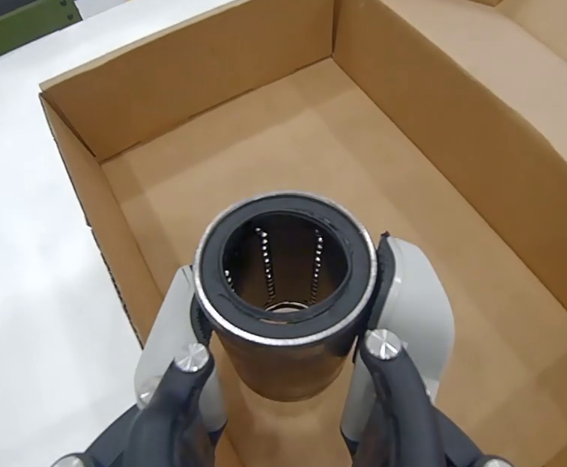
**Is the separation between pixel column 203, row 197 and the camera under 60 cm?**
Yes.

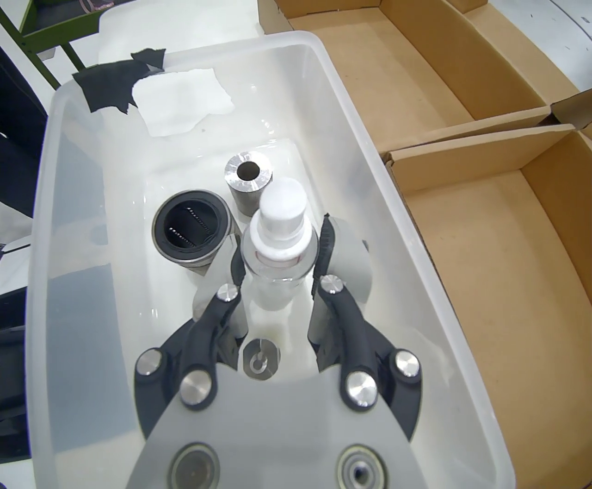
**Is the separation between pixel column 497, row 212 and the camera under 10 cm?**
No.

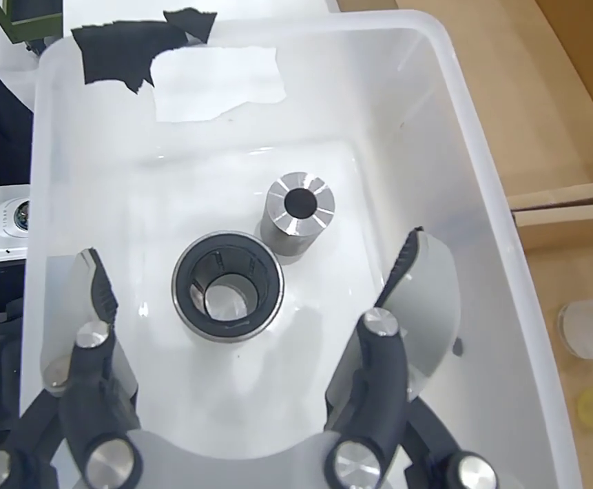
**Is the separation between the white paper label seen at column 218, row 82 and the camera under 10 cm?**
No.

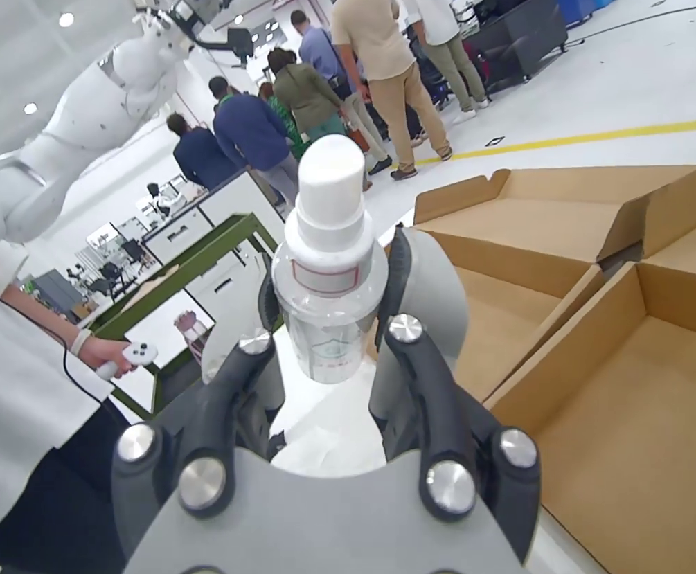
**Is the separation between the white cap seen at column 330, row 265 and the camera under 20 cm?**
Yes.

